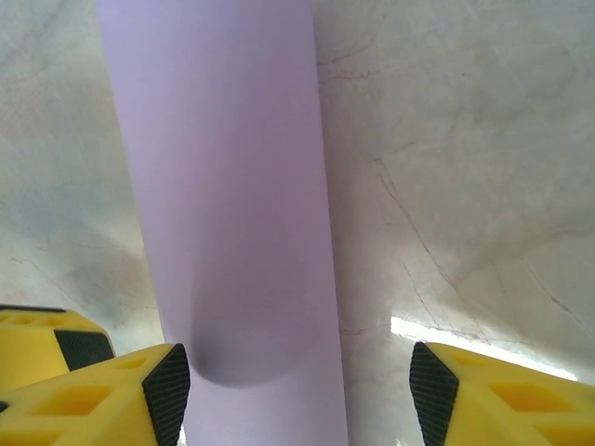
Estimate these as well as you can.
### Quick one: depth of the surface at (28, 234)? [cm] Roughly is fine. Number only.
23

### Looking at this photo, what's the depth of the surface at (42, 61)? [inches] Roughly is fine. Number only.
7

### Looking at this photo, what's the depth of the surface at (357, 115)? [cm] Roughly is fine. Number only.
11

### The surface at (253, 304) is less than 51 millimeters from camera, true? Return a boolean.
false

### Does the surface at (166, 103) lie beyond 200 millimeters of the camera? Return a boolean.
false

